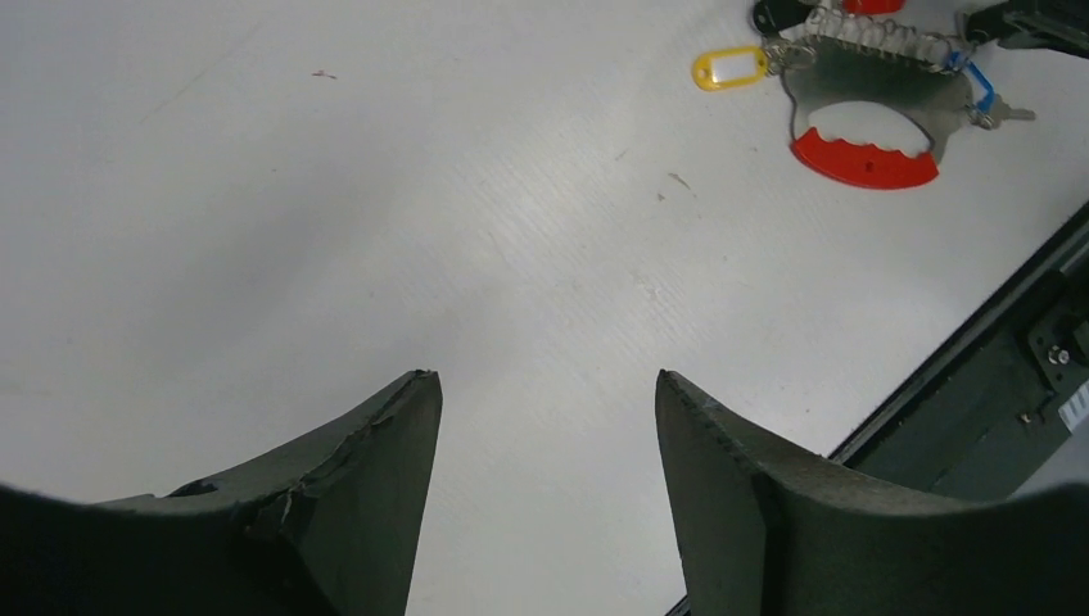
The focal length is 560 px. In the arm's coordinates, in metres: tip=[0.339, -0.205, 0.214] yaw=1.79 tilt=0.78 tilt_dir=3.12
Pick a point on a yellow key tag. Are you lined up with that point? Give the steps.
Yellow key tag: pixel (727, 67)
Going straight down, the gripper lands at: (477, 305)
Offset right in the image: about 0.157 m
Offset up in the image: about 0.146 m
Image right, in the arm's axes = (cos(yaw), sin(yaw)) = (cos(1.79), sin(1.79)) = (-0.217, 0.976)
Image up, in the arm's axes = (-sin(yaw), cos(yaw)) = (-0.976, -0.217)
Move = offset right * image right + offset up * image up = 0.157 * (-0.217, 0.976) + 0.146 * (-0.976, -0.217) = (-0.177, 0.122) m
Goal = tip + move = (0.339, -0.205) + (-0.177, 0.122) = (0.162, -0.083) m
Length of the move = sqrt((-0.177)^2 + 0.122^2) = 0.215 m
Lined up (within 0.02 m)? 0.215 >= 0.02, so no
